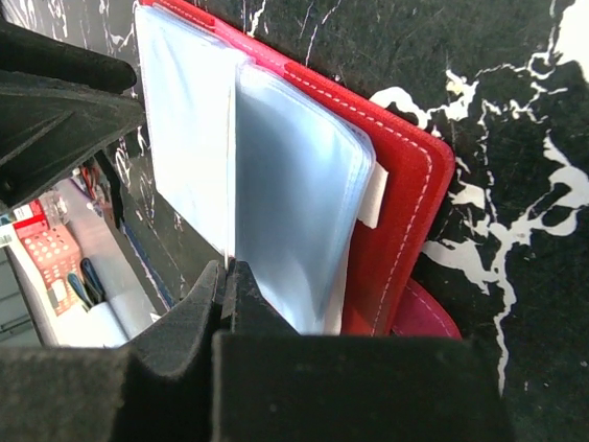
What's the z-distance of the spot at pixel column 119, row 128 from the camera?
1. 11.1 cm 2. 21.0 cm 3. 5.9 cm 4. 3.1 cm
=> 2
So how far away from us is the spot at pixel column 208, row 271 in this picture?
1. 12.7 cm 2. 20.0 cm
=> 1
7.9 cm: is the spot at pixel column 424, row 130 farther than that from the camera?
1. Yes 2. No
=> 1
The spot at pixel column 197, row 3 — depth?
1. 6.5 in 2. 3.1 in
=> 1
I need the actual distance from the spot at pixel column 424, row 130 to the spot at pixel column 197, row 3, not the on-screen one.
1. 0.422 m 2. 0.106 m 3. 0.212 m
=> 2
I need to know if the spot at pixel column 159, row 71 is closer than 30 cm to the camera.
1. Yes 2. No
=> 1
